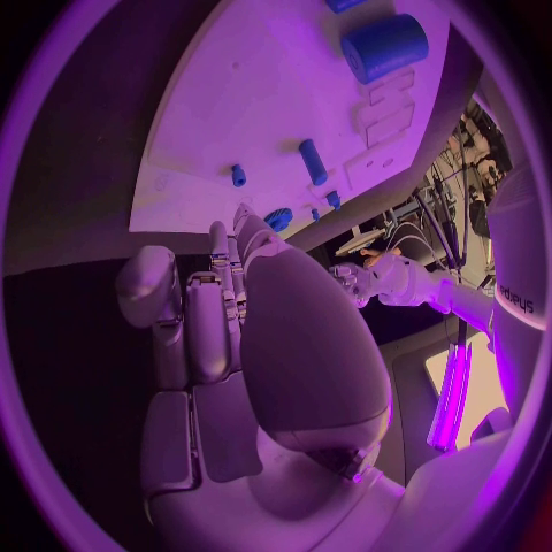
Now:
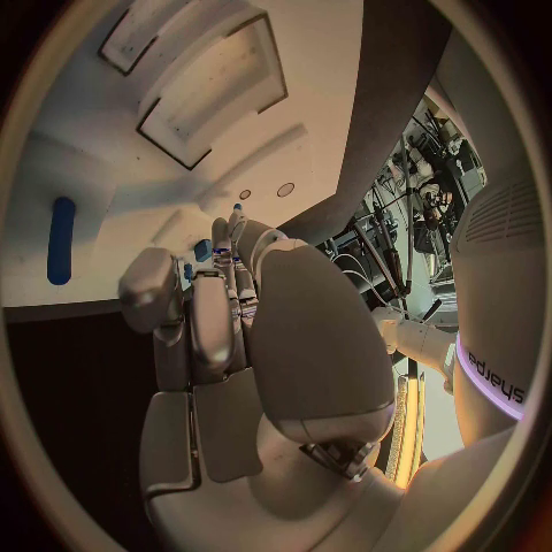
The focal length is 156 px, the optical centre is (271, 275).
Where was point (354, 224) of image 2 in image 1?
[417, 194]
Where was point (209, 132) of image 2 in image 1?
[381, 135]
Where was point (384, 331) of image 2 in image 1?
[440, 292]
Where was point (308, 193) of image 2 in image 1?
[395, 166]
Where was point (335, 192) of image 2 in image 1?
[410, 165]
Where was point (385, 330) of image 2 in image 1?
[441, 291]
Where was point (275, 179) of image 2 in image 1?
[385, 157]
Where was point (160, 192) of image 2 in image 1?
[336, 154]
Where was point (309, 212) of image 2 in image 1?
[390, 179]
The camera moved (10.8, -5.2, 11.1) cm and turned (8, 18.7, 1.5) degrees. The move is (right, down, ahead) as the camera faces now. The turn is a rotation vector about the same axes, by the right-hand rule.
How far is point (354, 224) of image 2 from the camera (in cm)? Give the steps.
Same point in image 1: (417, 194)
Lens distortion: too large to triangulate
Estimated depth ≈ 58.7 cm
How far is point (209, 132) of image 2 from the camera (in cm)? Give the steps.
Same point in image 1: (381, 135)
Lens distortion: too large to triangulate
Estimated depth ≈ 6.6 cm
